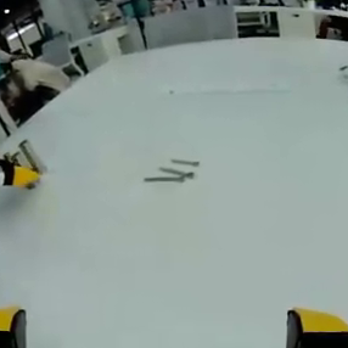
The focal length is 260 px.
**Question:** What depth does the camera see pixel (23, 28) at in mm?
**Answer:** 4393

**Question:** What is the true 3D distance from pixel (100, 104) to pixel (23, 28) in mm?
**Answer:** 5826

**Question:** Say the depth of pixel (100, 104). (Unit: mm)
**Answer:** 617

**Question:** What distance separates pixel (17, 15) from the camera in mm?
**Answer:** 4179

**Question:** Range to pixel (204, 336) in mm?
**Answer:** 164

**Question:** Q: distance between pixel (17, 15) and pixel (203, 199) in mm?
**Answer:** 6373

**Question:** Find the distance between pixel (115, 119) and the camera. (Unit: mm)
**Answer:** 508

